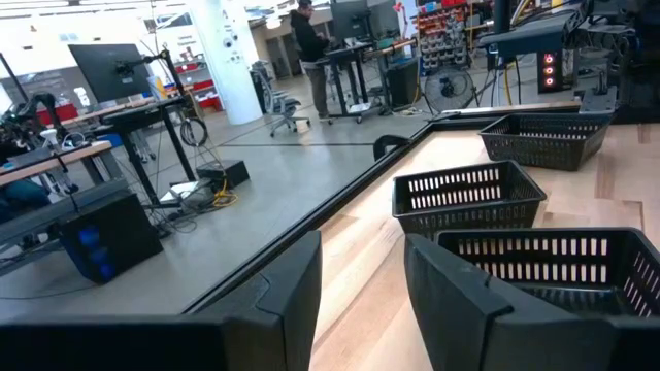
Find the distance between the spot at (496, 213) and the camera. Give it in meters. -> 0.343 meters.
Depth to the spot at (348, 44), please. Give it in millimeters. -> 3849 millimeters.
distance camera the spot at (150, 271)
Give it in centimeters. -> 211.7 centimeters.
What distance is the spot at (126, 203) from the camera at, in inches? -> 88.4 inches.
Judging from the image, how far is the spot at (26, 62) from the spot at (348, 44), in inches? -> 131.0 inches.
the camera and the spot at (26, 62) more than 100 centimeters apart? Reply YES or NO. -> YES.
